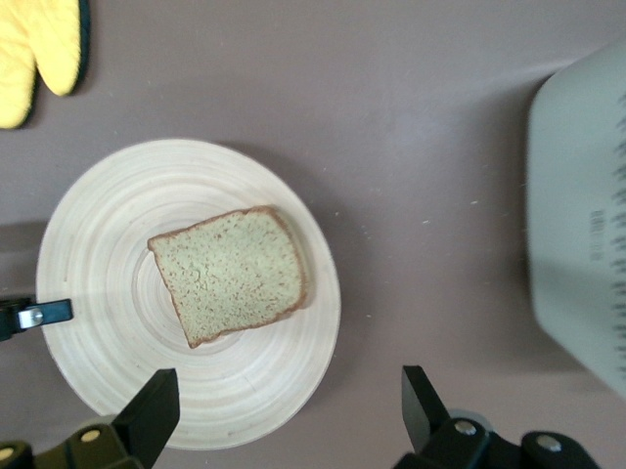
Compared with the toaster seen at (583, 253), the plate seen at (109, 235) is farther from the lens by 12.4 cm.
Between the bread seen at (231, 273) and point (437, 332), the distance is 20.7 cm.
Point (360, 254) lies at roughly 36.6 cm from the camera.
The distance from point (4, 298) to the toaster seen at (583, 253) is 55.4 cm.
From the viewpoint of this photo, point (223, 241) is 33.8 cm away.
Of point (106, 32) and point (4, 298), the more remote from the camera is point (4, 298).
